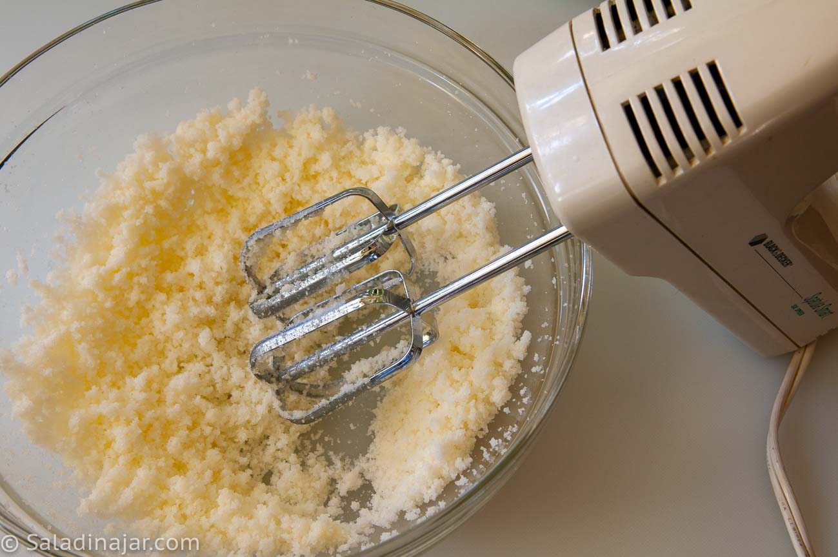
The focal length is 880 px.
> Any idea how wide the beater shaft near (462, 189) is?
6 millimeters
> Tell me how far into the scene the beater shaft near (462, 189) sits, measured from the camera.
381 millimeters
